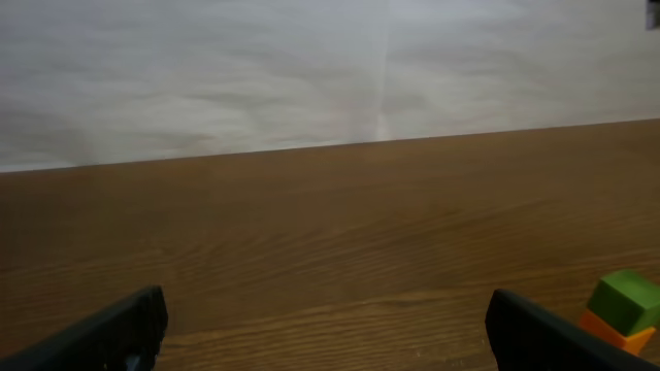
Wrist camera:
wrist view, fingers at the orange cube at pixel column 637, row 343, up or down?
down
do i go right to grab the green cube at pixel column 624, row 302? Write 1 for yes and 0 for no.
1
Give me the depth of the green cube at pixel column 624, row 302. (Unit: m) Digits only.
0.213
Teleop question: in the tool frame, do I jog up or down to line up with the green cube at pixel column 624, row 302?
down
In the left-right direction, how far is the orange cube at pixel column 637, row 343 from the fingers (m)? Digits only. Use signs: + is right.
0.203
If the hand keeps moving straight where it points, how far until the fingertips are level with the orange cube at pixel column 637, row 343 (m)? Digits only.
0.093
